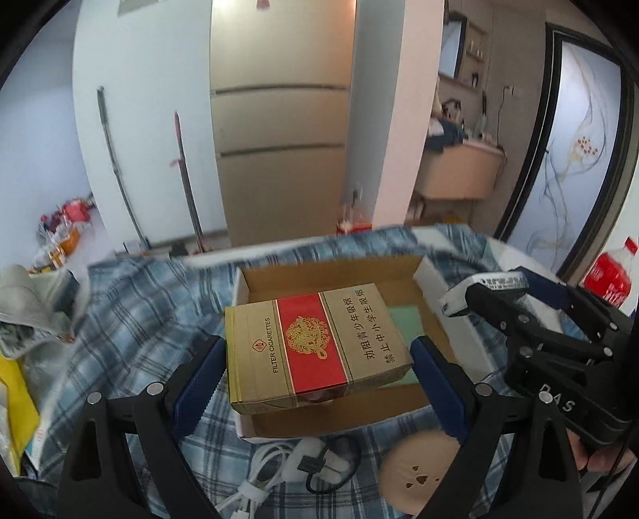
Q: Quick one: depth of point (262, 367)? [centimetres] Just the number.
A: 10.4
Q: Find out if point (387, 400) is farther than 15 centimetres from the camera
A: Yes
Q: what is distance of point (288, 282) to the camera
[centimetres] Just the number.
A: 29.8
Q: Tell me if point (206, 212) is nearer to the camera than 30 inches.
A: No
